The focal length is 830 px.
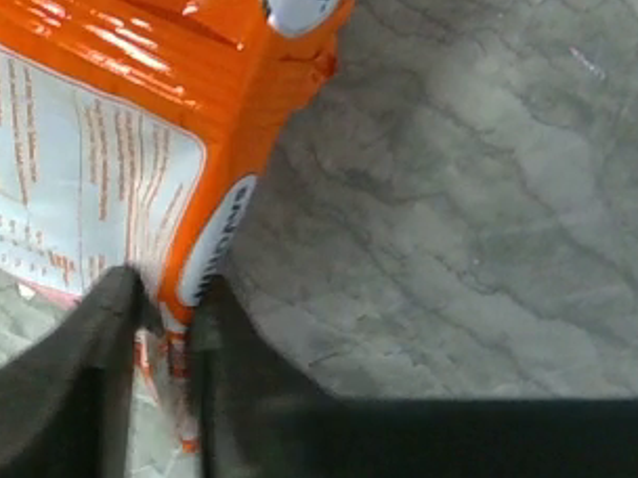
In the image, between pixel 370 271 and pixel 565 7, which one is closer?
pixel 565 7

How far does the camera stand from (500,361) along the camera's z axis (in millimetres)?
151

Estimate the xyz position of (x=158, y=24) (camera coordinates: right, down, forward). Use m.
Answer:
(-0.021, -0.028, 0.104)

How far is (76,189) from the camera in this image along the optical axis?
0.128 meters

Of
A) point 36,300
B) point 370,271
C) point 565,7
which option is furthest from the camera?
point 36,300

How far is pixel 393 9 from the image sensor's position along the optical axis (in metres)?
0.137

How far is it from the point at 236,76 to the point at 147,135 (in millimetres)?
18

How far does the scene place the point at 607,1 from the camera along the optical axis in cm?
12.9

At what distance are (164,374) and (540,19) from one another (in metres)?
0.086

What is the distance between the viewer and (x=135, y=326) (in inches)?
4.95

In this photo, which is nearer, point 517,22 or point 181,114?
point 181,114

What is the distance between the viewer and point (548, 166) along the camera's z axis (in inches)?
5.46

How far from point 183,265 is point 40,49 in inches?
1.52

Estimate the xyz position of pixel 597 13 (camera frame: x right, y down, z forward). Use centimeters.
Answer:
(4.2, -3.4, 13.0)

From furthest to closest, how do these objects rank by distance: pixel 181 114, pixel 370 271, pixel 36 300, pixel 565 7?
pixel 36 300
pixel 370 271
pixel 565 7
pixel 181 114

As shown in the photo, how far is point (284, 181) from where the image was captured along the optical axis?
0.494 ft

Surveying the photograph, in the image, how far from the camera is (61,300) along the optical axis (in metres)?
0.152

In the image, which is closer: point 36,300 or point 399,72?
point 399,72

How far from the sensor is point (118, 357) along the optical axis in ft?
0.339

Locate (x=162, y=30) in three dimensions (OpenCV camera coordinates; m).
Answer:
(-0.020, -0.027, 0.105)

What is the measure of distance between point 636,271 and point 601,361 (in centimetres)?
1.7

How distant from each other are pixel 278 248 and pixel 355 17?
0.044m
